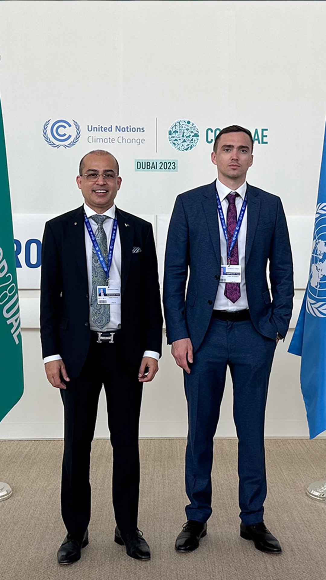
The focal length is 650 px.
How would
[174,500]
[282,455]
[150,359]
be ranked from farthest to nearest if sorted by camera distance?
[282,455]
[174,500]
[150,359]

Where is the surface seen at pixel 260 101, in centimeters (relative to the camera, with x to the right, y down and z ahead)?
(66, -128, 443)

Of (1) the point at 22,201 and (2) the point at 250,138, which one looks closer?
(2) the point at 250,138

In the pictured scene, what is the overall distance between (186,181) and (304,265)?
3.30ft

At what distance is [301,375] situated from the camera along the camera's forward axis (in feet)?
11.4

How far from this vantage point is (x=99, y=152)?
107 inches

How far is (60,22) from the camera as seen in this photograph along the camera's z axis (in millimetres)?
4344

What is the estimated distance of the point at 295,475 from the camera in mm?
3922

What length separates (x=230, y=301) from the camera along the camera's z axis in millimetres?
2846

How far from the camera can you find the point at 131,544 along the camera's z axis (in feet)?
9.34

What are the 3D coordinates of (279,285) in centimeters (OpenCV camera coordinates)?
(53, -2, 293)

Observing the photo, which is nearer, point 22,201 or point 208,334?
point 208,334

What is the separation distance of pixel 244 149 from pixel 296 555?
1.78 metres

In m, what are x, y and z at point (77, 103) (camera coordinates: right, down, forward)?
(-0.58, -1.26, 4.41)

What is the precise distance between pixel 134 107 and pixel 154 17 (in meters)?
0.60

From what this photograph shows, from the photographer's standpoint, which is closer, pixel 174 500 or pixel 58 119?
pixel 174 500

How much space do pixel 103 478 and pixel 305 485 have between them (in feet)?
3.83

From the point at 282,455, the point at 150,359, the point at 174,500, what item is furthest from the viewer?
the point at 282,455

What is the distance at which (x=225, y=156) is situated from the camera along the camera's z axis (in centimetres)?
281

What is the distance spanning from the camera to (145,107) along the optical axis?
14.5ft

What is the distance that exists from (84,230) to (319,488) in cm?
199

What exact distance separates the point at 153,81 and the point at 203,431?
8.27 feet

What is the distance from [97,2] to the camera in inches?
171
